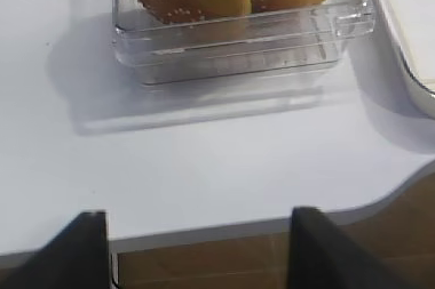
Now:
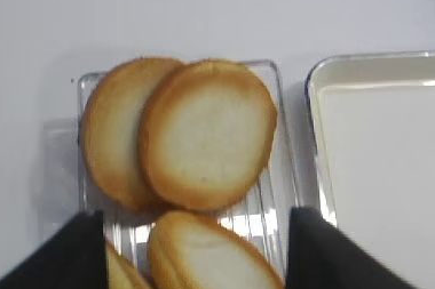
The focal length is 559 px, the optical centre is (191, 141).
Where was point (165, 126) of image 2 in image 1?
out of view
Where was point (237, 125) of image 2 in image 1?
out of view
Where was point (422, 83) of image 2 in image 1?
out of view
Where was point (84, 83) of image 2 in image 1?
out of view
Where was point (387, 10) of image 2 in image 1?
out of view
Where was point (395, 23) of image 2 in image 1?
out of view
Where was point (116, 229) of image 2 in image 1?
out of view
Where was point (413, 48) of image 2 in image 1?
out of view
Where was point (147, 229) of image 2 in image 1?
out of view
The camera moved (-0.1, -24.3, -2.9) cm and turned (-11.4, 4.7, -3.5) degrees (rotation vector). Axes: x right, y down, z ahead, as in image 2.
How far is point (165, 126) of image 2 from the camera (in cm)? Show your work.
Same point in image 1: out of view, so can't triangulate
Depth ~ 33.3 cm
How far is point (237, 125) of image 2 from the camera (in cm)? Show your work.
Same point in image 1: out of view, so can't triangulate
Depth ~ 35.6 cm
